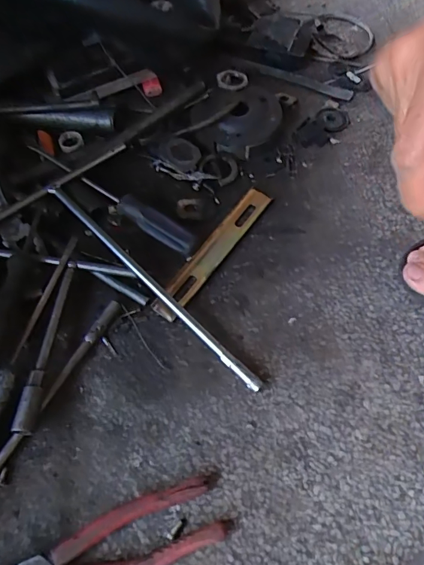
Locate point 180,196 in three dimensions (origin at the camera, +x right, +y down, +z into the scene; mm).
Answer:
(-34, -94, 493)

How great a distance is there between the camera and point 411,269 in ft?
1.372

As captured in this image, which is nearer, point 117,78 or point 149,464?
point 149,464

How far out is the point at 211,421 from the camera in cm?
38.2

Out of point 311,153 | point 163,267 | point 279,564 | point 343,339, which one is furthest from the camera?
point 311,153

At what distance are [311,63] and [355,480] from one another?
1.667ft

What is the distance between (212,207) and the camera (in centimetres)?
48.9

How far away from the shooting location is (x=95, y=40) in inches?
20.57

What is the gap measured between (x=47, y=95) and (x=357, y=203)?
14.64 inches

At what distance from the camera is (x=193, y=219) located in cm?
47.7

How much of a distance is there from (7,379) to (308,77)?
0.506 m

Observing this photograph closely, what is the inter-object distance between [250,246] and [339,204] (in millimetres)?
112

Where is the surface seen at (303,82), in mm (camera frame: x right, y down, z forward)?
(118, -258, 587)

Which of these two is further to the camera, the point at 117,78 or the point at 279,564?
the point at 117,78

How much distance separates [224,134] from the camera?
508 millimetres

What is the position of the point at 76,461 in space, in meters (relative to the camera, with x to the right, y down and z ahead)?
(-0.109, 0.145, 0.365)

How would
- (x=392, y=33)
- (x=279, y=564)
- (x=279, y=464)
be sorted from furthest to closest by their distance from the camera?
(x=392, y=33) → (x=279, y=464) → (x=279, y=564)

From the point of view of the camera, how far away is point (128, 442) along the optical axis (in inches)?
14.68

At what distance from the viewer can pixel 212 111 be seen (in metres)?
0.534

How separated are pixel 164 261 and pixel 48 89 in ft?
0.815

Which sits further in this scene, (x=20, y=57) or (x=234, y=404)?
(x=20, y=57)

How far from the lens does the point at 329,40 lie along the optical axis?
2.068 ft

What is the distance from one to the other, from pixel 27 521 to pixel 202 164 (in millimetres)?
375
